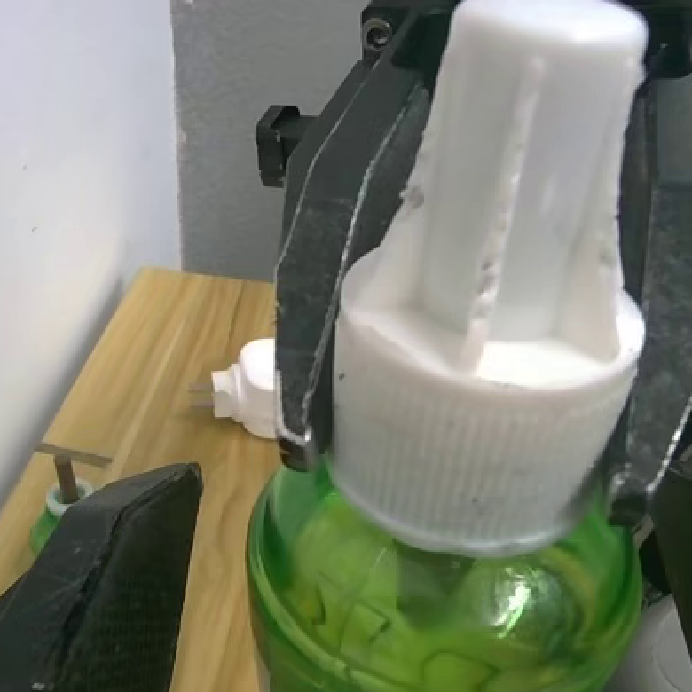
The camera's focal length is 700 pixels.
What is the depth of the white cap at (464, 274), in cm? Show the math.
Real span ≈ 2.6 cm
Edges: (349, 271), (622, 280)
Span in the image = √((622 - 349)² + (280 - 271)²) = 273 px
Distance = focal length · real span / span in the image = 700 · 2.6 / 273 = 6.7 cm
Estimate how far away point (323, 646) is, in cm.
8.3
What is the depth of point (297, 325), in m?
0.076
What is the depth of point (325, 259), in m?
0.075
